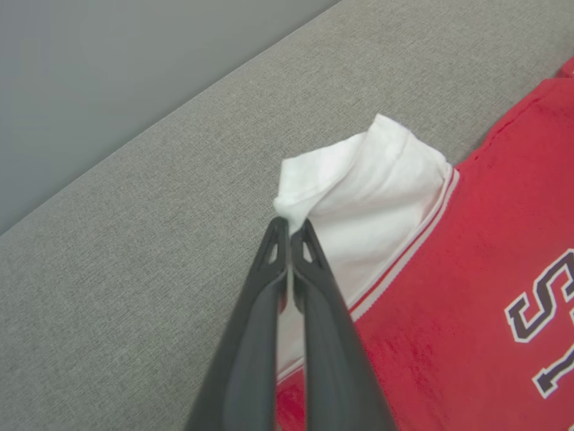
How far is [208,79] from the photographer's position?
45.8 cm

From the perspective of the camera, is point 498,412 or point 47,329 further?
point 47,329

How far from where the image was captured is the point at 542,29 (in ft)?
0.872

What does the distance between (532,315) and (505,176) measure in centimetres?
9.3

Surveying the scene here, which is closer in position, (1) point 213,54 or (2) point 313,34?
(2) point 313,34

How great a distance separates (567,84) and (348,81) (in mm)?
179

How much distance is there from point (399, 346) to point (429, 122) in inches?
6.53

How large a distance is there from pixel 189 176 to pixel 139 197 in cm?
4.2

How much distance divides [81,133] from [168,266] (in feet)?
1.114

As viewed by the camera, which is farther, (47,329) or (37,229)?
(37,229)

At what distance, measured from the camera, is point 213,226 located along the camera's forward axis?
0.680 feet

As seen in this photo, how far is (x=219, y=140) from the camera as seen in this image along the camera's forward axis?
0.239 metres

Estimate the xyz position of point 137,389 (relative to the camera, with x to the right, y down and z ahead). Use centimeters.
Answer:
(-8.9, 10.4, 17.2)

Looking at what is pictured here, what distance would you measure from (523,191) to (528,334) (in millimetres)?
94

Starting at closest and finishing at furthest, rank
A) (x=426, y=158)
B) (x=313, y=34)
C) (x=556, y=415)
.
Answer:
(x=426, y=158)
(x=556, y=415)
(x=313, y=34)

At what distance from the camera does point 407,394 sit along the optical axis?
0.163 metres

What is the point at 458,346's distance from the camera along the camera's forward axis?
17.1cm

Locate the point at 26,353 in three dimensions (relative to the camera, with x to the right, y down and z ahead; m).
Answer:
(-0.173, 0.092, 0.184)

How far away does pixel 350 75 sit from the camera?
0.838 ft

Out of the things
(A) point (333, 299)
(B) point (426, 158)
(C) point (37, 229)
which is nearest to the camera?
(A) point (333, 299)

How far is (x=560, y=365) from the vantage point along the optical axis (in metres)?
0.167

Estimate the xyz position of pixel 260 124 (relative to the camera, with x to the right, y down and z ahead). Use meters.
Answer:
(-0.022, -0.076, 0.241)

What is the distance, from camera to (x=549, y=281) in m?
0.182
